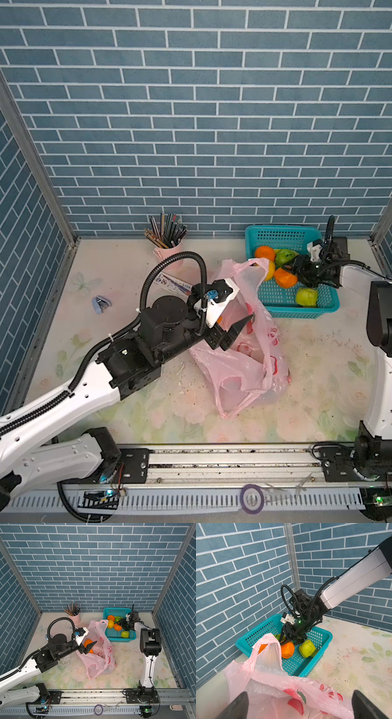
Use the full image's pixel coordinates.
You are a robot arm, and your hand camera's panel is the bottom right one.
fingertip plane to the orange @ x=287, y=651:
349 millimeters.
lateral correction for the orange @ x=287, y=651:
Left.
